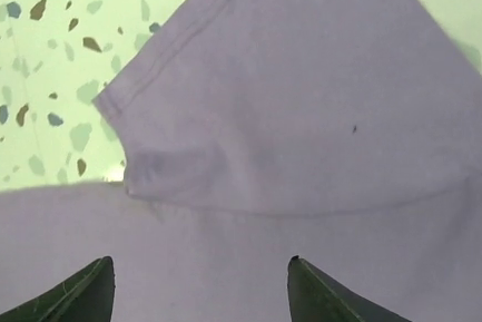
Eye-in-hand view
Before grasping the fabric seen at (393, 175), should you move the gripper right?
yes
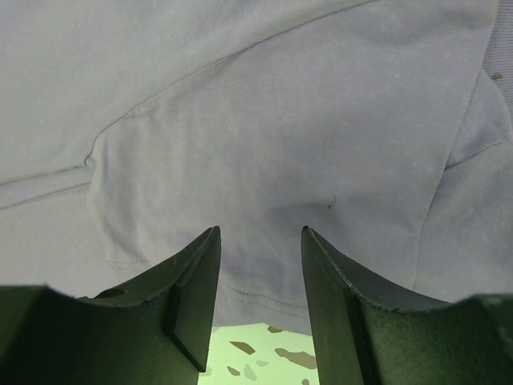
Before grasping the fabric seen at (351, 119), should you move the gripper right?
yes
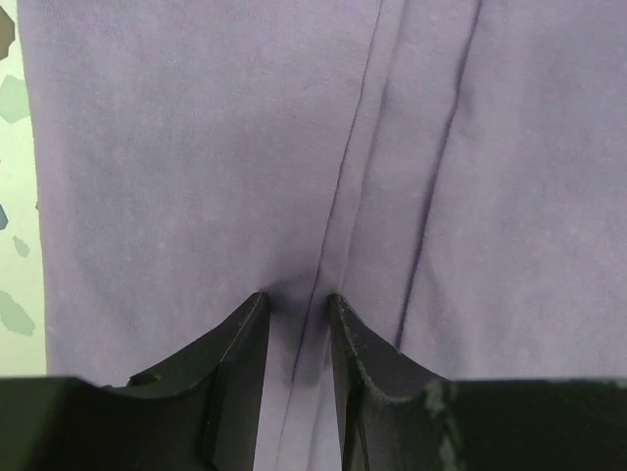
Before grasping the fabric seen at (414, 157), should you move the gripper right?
yes
